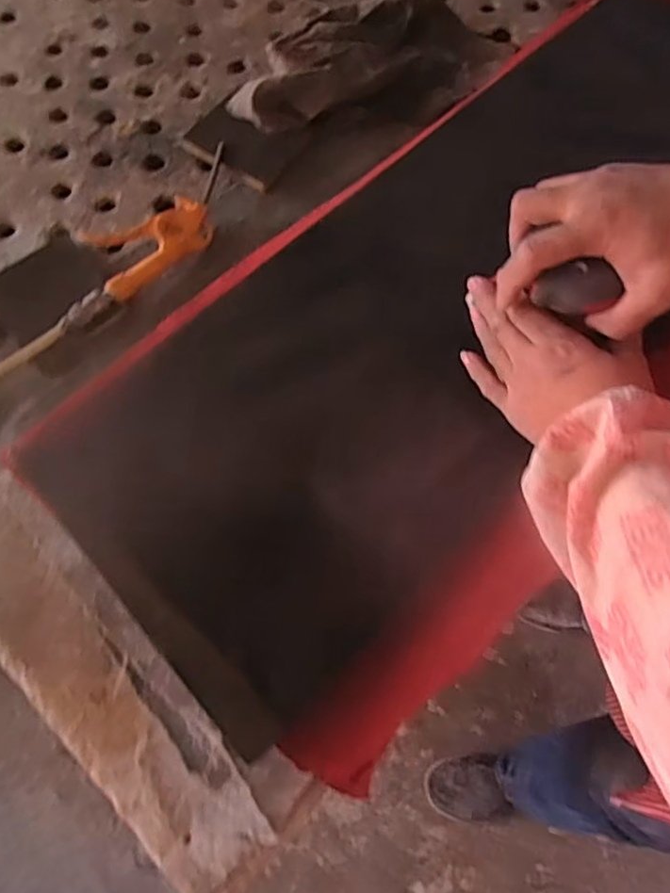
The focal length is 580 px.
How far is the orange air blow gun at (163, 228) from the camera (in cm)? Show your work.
Edges: (80, 241), (224, 145)
True size: about 18.1 cm
Size in pixels = sqrt((224 - 80)^2 + (241 - 145)^2) = 173 px
Depth = focal length * true size / size in pixels = 580 * 18.1 / 173 = 60.7 cm
